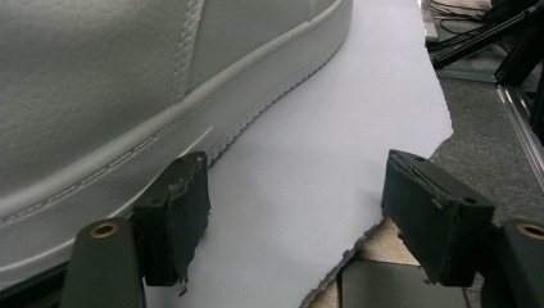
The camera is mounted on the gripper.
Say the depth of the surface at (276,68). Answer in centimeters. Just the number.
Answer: 12.6
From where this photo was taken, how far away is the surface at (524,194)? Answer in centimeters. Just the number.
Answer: 80.7
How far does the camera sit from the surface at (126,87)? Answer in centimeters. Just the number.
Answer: 6.9
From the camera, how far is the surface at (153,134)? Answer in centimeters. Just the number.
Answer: 8.2
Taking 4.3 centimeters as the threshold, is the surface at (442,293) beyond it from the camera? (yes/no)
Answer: yes
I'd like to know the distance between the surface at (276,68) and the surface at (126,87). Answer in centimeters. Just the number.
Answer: 7.2
